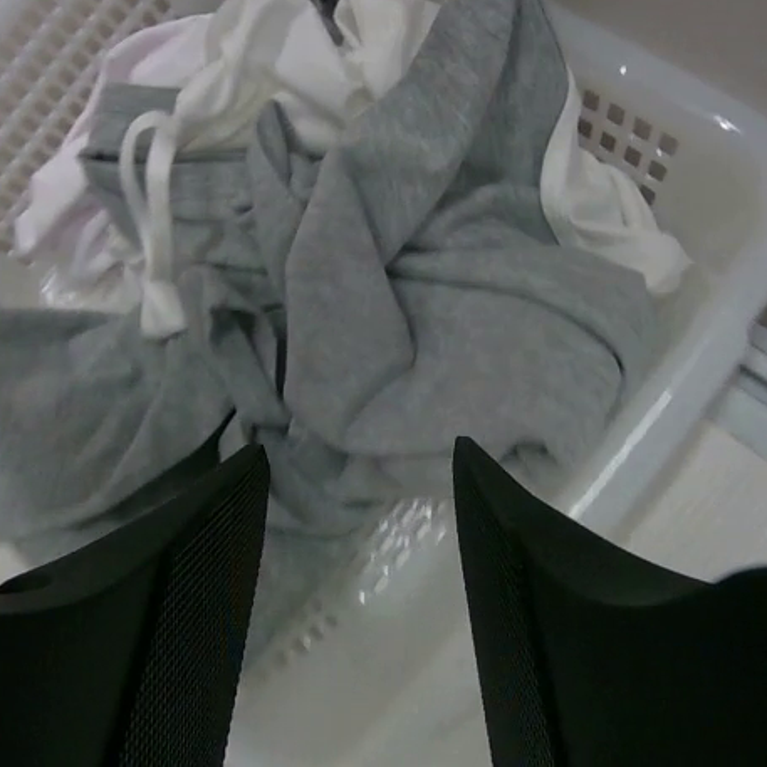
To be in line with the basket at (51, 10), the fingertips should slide 6 inches left.
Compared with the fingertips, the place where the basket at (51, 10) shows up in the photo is higher.
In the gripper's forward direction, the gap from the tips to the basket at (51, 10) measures 10 inches.
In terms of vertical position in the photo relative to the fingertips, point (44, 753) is further down.
